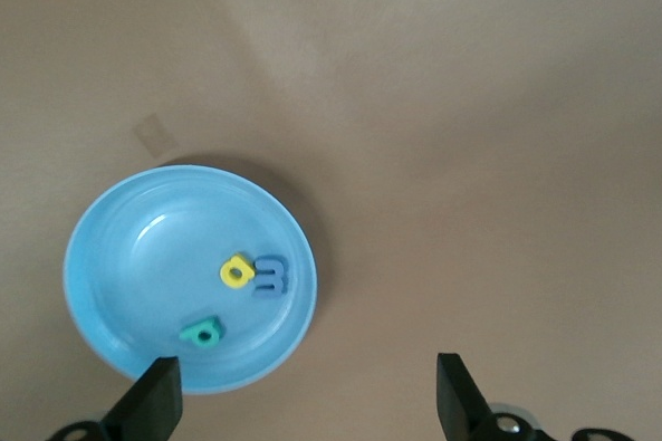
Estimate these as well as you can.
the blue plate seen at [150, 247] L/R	left
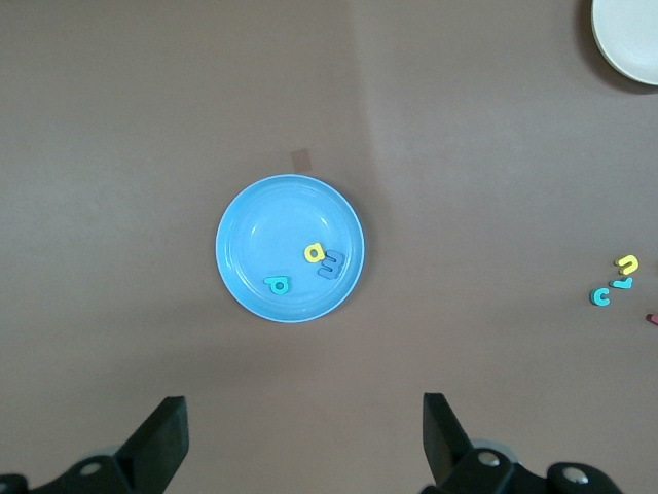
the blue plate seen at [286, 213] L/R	left
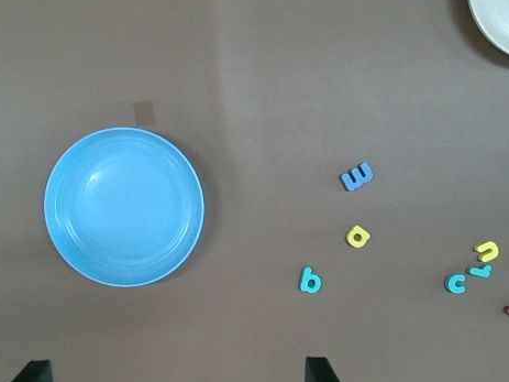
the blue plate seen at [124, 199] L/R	left
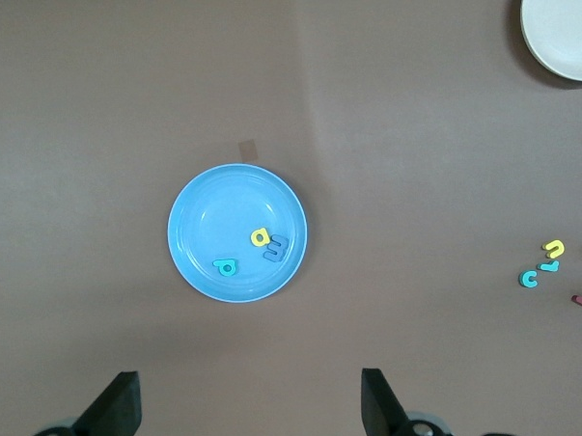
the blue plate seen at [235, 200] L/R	left
